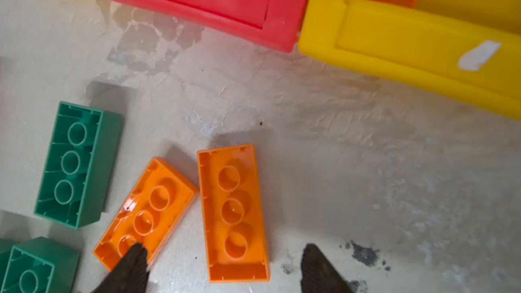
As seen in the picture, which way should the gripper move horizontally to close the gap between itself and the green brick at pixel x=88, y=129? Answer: left
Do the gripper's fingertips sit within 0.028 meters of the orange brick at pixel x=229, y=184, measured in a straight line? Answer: No
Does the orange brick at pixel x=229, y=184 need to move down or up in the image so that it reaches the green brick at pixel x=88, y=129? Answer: up
